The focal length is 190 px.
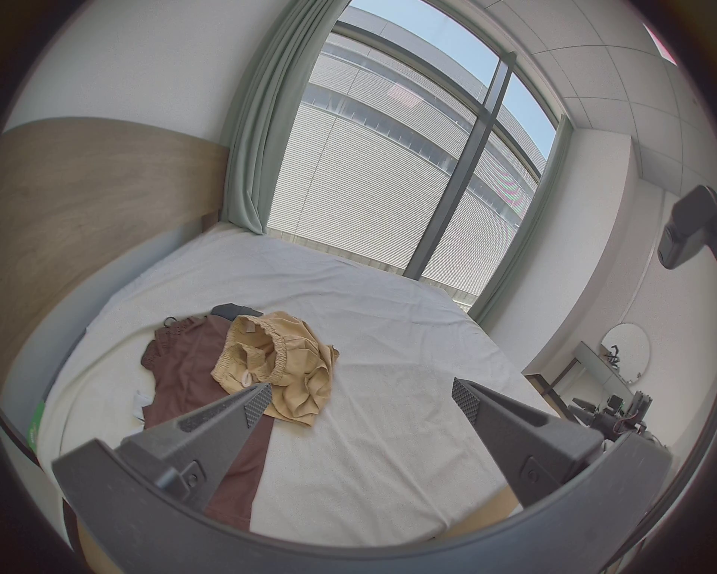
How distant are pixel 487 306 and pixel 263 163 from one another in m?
2.44

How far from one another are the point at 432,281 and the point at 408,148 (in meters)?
1.19

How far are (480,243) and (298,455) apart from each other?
6.928ft

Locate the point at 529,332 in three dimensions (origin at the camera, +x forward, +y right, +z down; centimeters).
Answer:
(153.3, 173.5, 44.9)

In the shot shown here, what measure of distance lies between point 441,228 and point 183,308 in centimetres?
172.5

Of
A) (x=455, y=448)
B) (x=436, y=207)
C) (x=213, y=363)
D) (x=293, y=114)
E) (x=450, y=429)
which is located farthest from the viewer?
(x=436, y=207)

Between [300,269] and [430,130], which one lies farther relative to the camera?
[430,130]

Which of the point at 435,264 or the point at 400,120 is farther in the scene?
the point at 435,264

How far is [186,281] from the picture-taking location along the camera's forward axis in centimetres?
52.5

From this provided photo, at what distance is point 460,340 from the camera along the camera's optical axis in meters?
1.01

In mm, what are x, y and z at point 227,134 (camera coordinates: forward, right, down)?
(796, -754, -884)

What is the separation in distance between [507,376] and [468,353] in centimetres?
28.3

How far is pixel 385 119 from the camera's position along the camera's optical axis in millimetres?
1111

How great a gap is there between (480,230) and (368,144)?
51.19 inches

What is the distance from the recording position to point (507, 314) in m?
1.78

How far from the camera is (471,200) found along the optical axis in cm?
148.3

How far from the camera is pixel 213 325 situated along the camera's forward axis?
39.9 centimetres

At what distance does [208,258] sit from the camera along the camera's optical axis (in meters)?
0.70

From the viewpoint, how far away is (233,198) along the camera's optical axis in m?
0.98

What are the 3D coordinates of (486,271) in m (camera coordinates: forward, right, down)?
(1.910, 1.422, -0.184)

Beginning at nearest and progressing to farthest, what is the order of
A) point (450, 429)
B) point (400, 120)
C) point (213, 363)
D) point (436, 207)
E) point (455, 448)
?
point (213, 363)
point (455, 448)
point (450, 429)
point (400, 120)
point (436, 207)

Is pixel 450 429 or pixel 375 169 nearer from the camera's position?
pixel 450 429

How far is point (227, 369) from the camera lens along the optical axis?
0.33 metres
